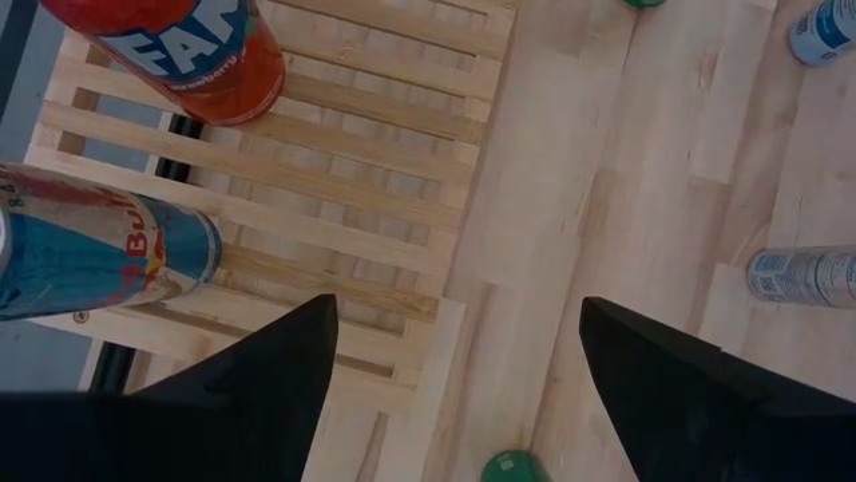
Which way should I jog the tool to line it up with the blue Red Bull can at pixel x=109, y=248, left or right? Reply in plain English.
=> Horizontally, the blue Red Bull can at pixel x=109, y=248 is offset from the gripper to the left.
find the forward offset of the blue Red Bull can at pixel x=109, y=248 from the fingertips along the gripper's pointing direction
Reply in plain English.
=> Along where the gripper points, the separation between its tips and the blue Red Bull can at pixel x=109, y=248 is 4.6 centimeters.
